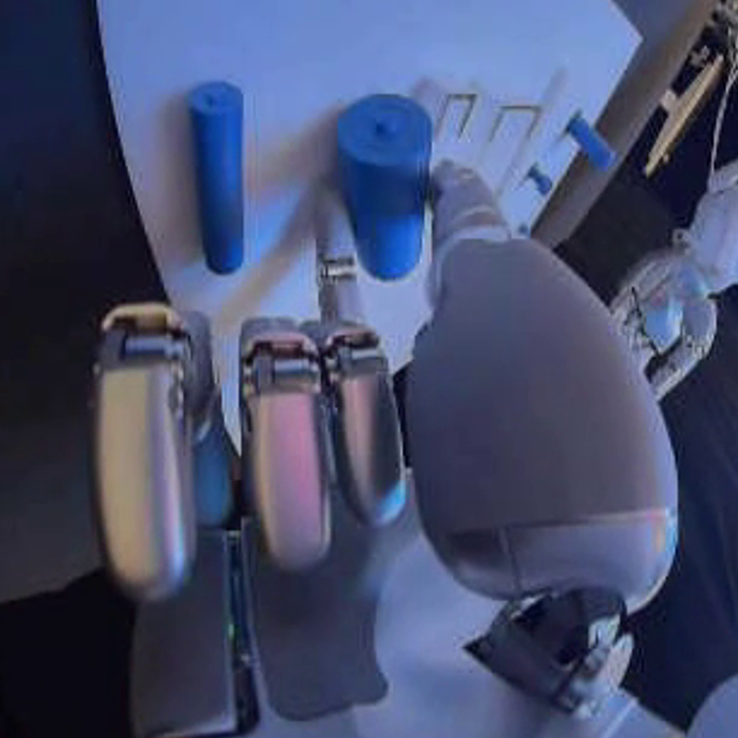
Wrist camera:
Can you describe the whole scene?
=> A grey robotic hand with shiny fingers is at a pale tabletop, with its thumb and a finger around a thick blue cylinder. A thinner blue cylinder stands to the left, and smaller blue pieces and some rectangular outlines are on the right side of the table. Another robotic hand is visible at the right edge, and the surroundings are dark.
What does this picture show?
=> A robotic hand with metallic fingers reaches around a blue cylinder above a pale table, with another blue cylinder standing nearby.
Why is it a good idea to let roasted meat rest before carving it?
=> Resting helps the meat keep more of its juices when it is cut.
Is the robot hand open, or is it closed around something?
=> The hand is partly closed, with its thumb and a finger on either side of an object.
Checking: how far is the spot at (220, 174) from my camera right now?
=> 74 millimeters
